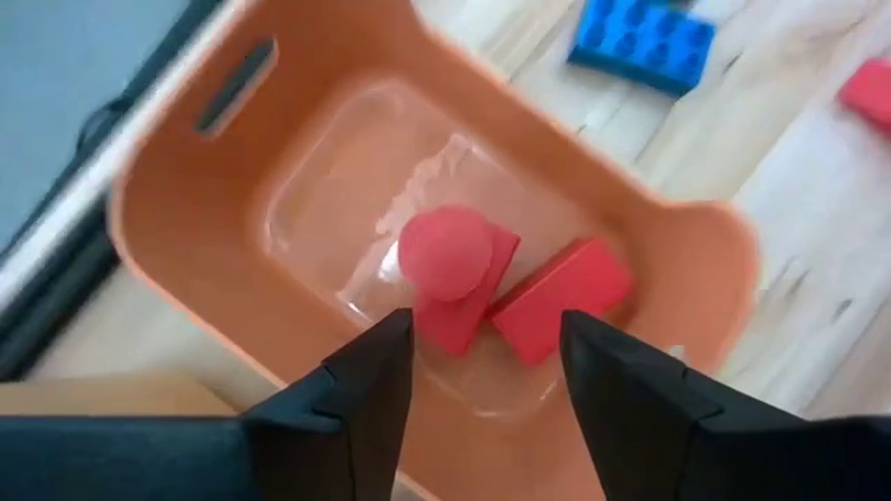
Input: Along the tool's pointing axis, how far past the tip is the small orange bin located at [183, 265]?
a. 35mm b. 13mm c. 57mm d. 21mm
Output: c.
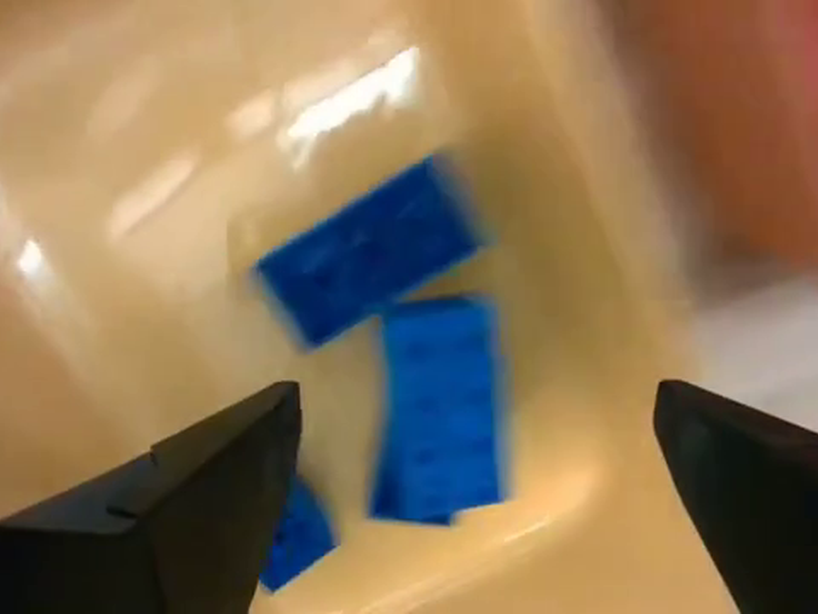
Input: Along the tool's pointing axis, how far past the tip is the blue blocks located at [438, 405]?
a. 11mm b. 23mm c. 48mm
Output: c.
